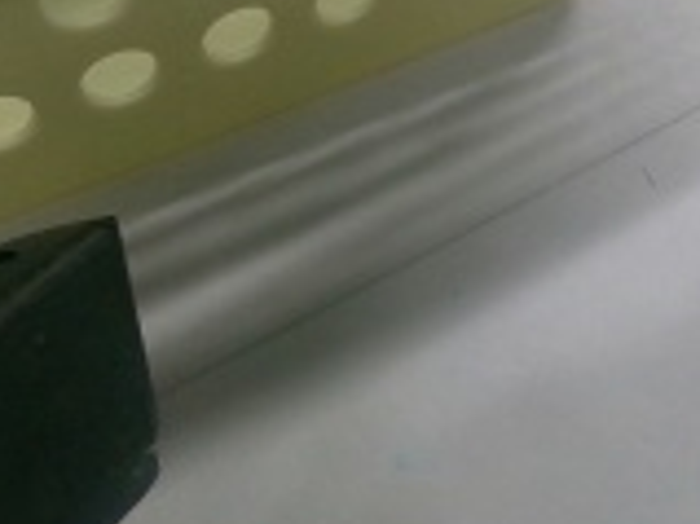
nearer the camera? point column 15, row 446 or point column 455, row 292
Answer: point column 15, row 446
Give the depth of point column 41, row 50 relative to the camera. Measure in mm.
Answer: 117 mm
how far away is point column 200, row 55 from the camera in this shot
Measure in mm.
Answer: 130 mm
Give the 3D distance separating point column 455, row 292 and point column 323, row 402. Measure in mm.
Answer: 24 mm
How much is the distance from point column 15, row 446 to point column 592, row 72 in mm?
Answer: 108 mm
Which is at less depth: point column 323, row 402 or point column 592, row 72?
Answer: point column 323, row 402
